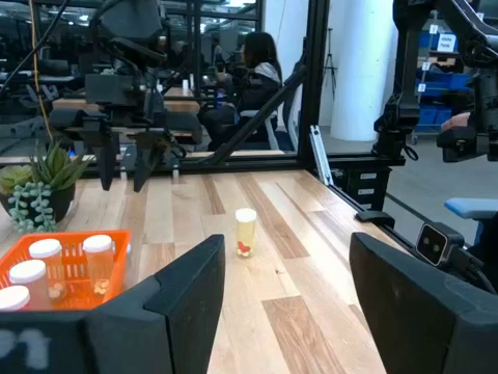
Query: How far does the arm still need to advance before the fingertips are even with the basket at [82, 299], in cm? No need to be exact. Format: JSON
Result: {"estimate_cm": 19}
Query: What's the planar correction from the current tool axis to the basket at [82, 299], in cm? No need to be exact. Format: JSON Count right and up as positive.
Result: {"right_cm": -20, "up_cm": -17}
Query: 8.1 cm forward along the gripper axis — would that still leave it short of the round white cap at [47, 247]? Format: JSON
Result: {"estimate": true}
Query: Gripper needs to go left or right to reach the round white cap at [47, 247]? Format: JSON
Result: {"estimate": "left"}
